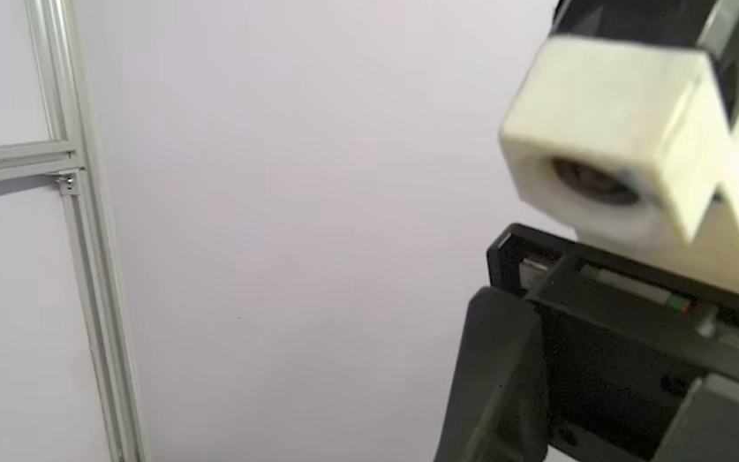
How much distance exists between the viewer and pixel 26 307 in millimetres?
684

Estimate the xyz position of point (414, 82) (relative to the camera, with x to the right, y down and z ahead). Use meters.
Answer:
(0.048, -0.140, 0.628)

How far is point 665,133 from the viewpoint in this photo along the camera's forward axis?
0.093 m

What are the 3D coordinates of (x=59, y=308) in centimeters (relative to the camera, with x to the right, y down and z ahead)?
(-37.5, 9.1, 72.9)

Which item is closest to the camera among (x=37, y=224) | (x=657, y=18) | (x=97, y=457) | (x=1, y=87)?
(x=657, y=18)

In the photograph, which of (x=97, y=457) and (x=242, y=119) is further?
(x=97, y=457)

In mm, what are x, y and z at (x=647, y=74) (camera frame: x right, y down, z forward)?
(44, -23, 96)

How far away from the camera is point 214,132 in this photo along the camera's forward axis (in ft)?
2.299

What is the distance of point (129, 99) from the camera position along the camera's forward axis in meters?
0.723

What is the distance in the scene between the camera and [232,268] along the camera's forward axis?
723 millimetres

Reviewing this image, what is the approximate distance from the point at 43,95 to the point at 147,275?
223 millimetres

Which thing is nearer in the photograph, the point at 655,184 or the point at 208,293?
the point at 655,184

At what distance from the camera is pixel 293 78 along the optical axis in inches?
26.08

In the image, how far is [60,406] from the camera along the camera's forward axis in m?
0.723

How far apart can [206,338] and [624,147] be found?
71.3 cm

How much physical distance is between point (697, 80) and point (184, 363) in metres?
0.759

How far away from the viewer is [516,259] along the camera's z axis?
0.183 meters

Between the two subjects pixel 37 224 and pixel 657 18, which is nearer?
pixel 657 18

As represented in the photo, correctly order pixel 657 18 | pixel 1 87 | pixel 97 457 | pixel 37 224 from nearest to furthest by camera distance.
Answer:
pixel 657 18, pixel 1 87, pixel 37 224, pixel 97 457

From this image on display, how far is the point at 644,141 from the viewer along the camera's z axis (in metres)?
0.095

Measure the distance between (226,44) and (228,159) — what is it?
0.116 meters

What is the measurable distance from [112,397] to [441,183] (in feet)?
1.685

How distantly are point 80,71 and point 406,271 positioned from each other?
1.451 feet
